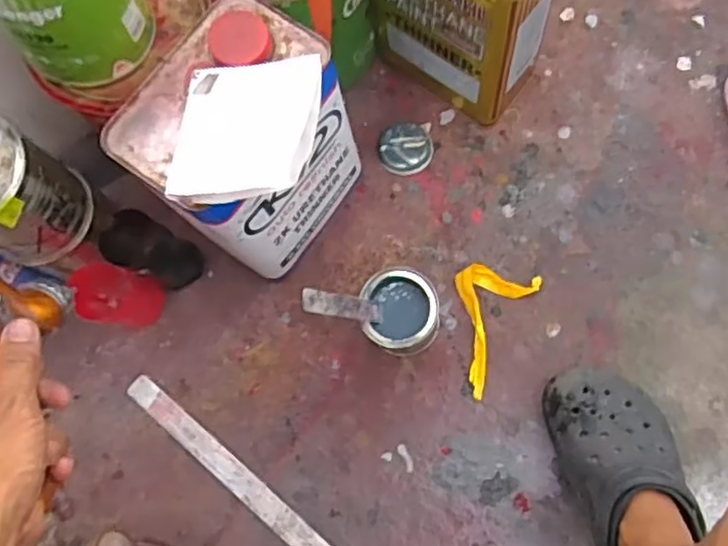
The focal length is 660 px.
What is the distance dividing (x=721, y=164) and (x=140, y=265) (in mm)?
638

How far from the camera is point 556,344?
686mm

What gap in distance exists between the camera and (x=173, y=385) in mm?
727

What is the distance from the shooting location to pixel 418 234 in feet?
2.40

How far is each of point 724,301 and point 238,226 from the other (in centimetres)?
51.4

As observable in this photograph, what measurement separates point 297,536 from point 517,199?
425 mm

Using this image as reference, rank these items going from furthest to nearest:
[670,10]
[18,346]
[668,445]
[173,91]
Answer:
[670,10]
[668,445]
[173,91]
[18,346]

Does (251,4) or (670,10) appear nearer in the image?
(251,4)

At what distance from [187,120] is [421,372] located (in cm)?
35.1

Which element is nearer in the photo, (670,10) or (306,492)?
(306,492)

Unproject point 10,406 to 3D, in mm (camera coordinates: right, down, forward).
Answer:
(-210, 81, 433)

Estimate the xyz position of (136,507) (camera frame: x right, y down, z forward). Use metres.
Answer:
(-0.224, 0.236, 0.704)

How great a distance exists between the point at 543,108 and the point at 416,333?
0.33m

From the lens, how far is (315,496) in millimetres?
682

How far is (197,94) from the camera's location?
0.50 m

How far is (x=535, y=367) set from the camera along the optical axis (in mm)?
684

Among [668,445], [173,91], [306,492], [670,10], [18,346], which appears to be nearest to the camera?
[18,346]

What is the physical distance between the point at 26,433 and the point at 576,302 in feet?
1.68

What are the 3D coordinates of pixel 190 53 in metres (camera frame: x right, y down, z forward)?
(-0.131, -0.170, 0.532)

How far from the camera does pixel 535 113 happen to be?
755 millimetres

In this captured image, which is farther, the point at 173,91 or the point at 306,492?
the point at 306,492

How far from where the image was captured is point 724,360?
662 mm

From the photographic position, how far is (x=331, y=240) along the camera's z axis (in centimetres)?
74.1
